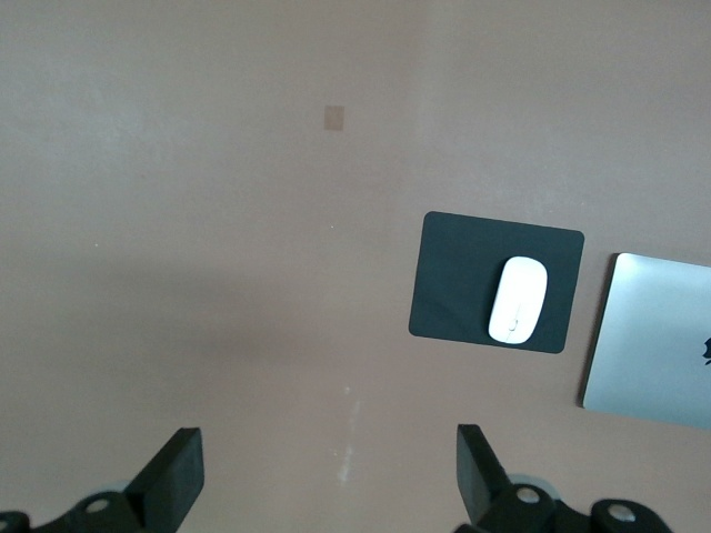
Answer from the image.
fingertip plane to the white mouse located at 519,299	15.2 in
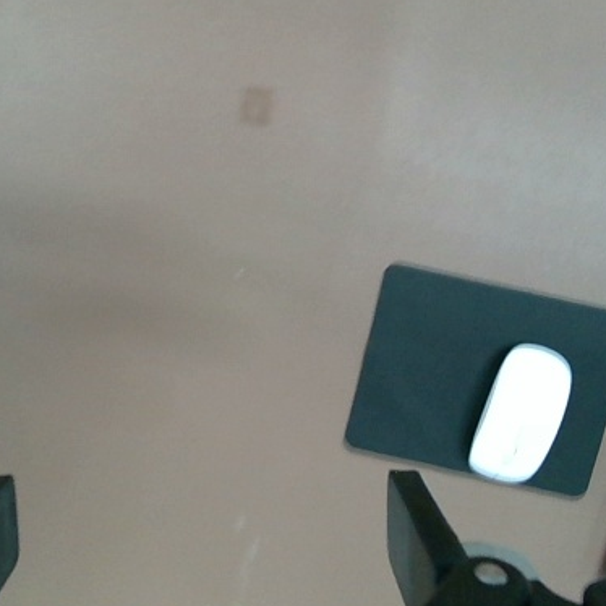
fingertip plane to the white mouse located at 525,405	13.2 in
